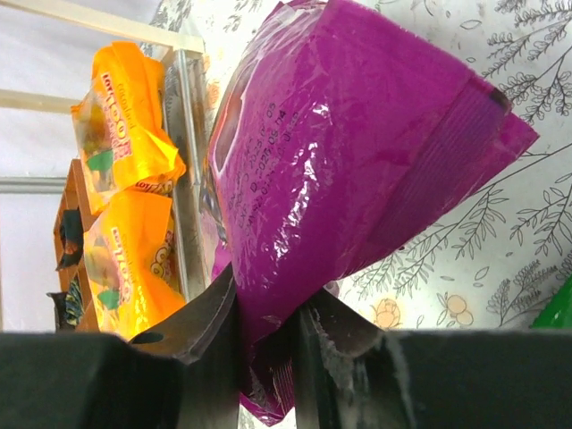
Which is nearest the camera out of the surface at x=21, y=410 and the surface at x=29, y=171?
The surface at x=21, y=410 is the nearer one.
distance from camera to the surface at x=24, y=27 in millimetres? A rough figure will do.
The camera is 490 millimeters from the surface at x=24, y=27.
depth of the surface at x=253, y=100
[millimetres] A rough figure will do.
The camera is 101 millimeters from the surface at x=253, y=100.
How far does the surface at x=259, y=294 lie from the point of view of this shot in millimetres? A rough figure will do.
That's 97 millimeters.
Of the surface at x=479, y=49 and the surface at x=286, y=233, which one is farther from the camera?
The surface at x=479, y=49 sits farther back.
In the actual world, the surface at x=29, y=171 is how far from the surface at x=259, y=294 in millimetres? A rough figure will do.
About 925 millimeters apart.
